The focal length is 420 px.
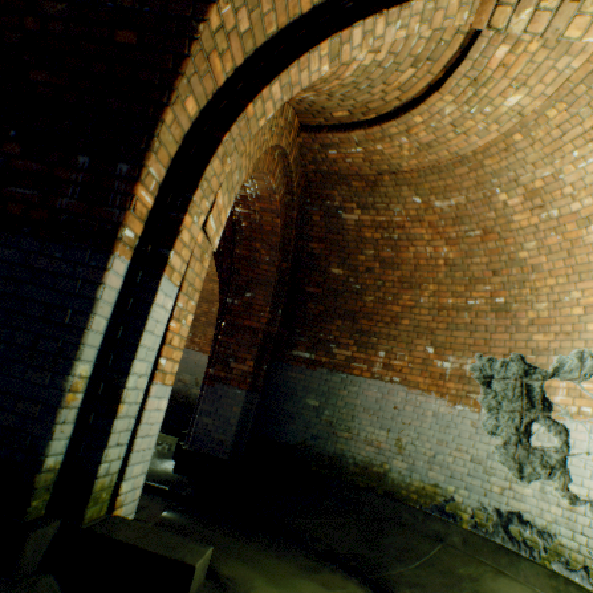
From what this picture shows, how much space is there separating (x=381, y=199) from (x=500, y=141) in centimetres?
176

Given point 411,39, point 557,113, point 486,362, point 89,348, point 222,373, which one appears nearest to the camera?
point 89,348

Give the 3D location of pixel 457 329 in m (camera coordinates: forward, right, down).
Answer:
(6.17, 2.30, 0.50)

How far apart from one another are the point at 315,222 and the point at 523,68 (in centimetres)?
354

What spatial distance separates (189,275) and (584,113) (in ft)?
12.0

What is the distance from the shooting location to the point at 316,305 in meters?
7.24

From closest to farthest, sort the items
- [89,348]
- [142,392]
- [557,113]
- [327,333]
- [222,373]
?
[89,348], [142,392], [557,113], [222,373], [327,333]

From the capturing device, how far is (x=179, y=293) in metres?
2.92

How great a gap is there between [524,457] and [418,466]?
57.2 inches

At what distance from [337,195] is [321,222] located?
0.55 m

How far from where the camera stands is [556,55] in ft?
11.5

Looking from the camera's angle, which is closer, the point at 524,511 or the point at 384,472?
the point at 524,511

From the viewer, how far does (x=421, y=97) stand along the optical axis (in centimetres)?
434

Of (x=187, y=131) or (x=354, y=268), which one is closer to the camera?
(x=187, y=131)

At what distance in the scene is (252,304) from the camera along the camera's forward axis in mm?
6769

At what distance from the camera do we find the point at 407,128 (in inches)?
184

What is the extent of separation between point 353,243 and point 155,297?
454 cm

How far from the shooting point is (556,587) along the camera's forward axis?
160 inches

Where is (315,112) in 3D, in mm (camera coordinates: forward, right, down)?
(4856, 191, -1970)

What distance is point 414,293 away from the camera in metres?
6.55

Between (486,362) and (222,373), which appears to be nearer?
(486,362)

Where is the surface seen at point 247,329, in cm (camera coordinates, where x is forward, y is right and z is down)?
(675, -79, 55)

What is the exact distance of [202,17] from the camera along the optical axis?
2.53m
